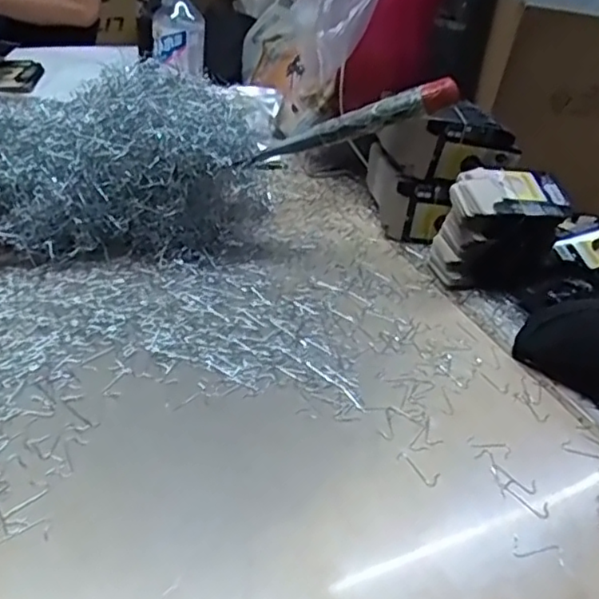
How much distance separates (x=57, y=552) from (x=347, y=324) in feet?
1.06

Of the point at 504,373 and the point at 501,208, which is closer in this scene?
the point at 504,373

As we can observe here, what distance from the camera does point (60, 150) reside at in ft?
1.98

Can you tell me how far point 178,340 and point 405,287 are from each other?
25.4 cm

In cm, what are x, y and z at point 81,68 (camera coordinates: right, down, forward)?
(-36.8, -39.1, 107.2)

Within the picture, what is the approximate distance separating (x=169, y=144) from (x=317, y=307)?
0.21m

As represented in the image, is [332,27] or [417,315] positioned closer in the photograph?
[417,315]

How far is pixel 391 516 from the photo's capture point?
17.44 inches

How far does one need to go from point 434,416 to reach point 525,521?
108 millimetres

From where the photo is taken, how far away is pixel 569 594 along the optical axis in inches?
16.17

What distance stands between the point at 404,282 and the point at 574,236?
0.807ft

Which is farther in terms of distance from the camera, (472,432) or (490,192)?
(490,192)

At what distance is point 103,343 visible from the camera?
21.59 inches

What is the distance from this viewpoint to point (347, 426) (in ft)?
1.66

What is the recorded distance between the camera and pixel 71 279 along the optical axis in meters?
0.62

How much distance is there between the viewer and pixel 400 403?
532 millimetres

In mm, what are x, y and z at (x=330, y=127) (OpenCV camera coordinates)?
(30, -168, 617)

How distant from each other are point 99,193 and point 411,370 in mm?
347

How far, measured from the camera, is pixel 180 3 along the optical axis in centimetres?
90.6

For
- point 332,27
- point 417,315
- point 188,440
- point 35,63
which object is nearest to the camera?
point 188,440

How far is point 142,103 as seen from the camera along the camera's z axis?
2.021ft

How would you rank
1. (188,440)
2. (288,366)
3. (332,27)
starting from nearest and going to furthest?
(188,440)
(288,366)
(332,27)

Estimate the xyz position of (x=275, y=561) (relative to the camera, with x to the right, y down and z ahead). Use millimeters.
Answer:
(-15, 168, 405)
